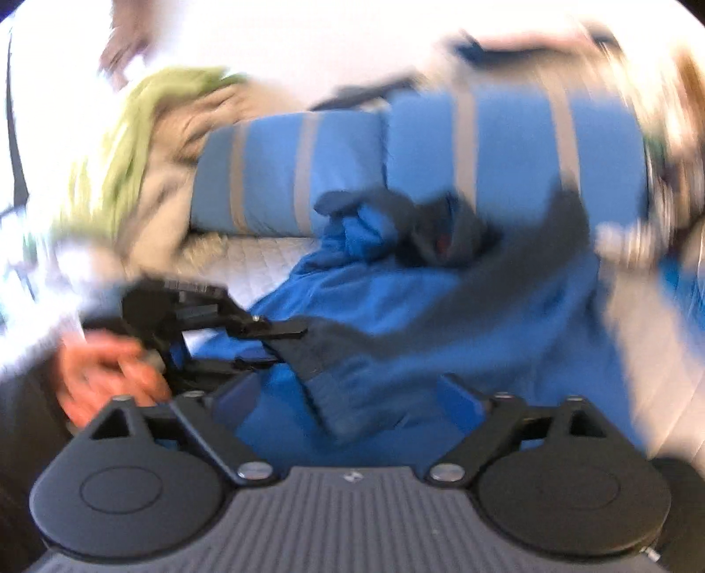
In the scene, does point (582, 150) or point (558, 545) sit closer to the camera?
point (558, 545)

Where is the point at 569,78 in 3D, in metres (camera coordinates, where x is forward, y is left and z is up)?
(0.464, -0.475, 0.480)

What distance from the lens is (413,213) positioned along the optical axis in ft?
1.689

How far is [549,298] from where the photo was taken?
333 millimetres

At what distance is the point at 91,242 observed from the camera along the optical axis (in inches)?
25.81

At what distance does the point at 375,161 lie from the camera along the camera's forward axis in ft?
2.356

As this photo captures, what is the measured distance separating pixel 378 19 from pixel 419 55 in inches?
7.59

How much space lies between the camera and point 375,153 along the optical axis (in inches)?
28.20

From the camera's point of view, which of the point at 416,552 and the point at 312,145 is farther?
the point at 312,145

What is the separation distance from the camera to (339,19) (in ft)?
2.590

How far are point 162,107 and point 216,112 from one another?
207mm

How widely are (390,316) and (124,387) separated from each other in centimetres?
32.9

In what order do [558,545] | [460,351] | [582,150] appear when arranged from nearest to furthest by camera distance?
[558,545] < [460,351] < [582,150]

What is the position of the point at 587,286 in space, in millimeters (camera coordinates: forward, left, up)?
(330, -296, 17)

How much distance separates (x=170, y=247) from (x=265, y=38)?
0.889m

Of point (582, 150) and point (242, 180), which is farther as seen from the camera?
point (242, 180)

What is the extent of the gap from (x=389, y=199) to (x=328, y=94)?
0.736 meters

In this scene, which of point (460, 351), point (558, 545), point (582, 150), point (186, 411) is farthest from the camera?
point (582, 150)

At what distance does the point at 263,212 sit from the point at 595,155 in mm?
804

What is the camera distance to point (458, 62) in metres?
0.604

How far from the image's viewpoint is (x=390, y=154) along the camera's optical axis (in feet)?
2.295

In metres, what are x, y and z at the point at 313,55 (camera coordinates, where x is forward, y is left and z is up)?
(0.916, 0.130, 0.862)

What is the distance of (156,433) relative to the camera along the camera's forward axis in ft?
0.232
